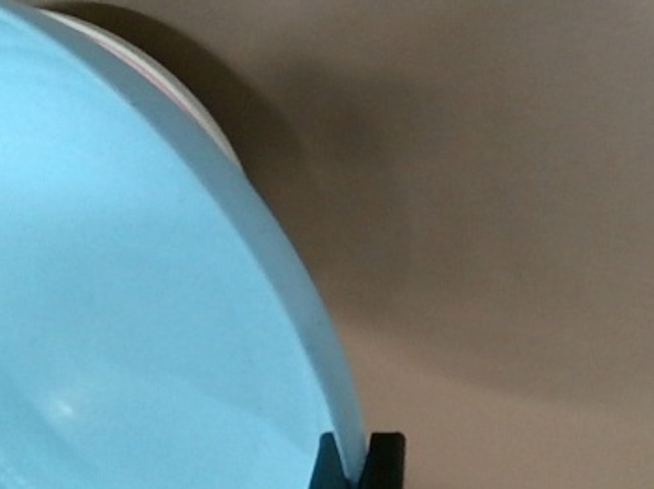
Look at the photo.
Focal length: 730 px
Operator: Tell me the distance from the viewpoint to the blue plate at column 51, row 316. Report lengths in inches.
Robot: 7.9 inches
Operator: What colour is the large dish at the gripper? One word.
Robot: Blue
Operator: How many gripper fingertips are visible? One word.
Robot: Two
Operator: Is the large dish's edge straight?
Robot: No, the large dish's edge is curved.
